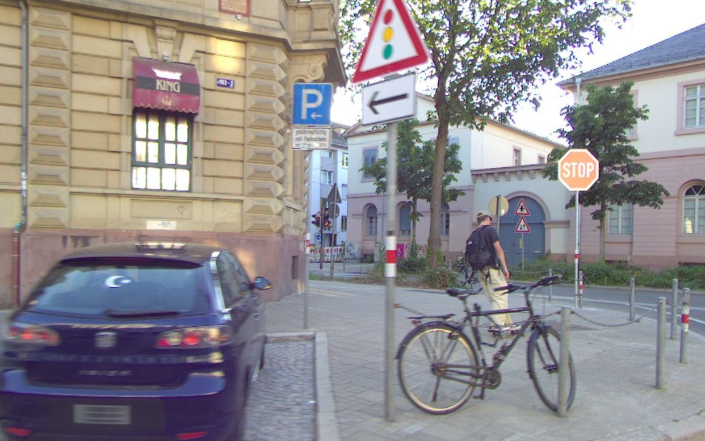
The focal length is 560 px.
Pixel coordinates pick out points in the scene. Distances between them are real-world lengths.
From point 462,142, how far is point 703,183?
39.7 feet

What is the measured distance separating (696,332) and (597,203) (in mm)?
15830

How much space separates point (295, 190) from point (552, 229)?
69.5 feet

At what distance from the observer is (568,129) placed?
24636 millimetres

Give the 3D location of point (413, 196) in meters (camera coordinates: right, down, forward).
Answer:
(3.06, -1.20, 29.87)

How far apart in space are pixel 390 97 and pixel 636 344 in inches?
210

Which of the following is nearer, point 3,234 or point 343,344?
point 343,344

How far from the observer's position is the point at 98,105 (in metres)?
9.62

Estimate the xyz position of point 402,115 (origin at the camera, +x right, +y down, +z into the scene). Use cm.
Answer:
(34, -73, 416)

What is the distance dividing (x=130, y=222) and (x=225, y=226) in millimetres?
1800

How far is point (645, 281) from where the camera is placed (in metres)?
22.0

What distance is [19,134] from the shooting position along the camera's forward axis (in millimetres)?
8937

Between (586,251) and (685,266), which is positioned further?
(586,251)

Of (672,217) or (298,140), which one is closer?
(298,140)

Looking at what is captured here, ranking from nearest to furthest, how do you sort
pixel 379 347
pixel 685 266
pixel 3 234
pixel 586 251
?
pixel 379 347 → pixel 3 234 → pixel 685 266 → pixel 586 251

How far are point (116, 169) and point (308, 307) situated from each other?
418 cm

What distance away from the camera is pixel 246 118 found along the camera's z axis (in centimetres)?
1084

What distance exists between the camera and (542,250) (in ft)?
104

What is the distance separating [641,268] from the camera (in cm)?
2343

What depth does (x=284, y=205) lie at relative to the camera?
1259cm

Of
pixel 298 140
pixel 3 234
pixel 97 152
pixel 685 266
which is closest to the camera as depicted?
pixel 298 140

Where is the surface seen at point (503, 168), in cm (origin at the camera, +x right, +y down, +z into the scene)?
(840, -277, 3305)

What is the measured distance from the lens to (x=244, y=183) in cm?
1084
